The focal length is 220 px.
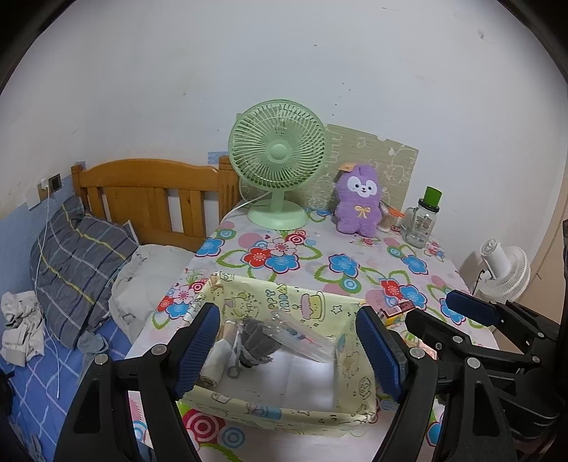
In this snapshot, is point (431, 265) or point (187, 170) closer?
point (431, 265)

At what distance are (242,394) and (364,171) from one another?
634 millimetres

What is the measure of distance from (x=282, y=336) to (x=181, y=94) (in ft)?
2.538

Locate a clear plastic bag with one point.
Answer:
[305,338]

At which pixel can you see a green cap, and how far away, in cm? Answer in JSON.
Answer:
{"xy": [432, 196], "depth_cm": 51.5}

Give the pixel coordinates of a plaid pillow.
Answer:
(76, 263)

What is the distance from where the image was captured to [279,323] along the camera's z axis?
9.41 inches

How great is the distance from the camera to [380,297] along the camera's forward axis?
401 millimetres

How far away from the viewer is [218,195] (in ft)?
2.284

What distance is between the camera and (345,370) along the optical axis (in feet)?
0.736

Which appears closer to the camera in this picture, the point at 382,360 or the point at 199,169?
the point at 382,360

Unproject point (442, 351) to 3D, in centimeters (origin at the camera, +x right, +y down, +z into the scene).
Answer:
(9.2, 6.0, 9.4)

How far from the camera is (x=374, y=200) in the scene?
58.1 centimetres

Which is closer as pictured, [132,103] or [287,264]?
[287,264]

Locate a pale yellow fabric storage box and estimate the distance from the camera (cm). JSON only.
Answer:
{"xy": [284, 416], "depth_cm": 13.4}

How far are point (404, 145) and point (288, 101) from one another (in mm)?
425

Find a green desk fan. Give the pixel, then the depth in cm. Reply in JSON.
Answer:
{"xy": [279, 160], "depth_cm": 43.3}

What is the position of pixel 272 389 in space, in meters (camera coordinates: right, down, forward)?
(-0.017, 0.175, 0.231)

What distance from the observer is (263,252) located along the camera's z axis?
0.483m

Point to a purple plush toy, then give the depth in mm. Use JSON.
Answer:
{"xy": [359, 201], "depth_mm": 575}

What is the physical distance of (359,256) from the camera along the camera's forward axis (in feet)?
1.700

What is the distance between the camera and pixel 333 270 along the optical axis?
0.458m

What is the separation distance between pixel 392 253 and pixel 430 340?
0.485 m
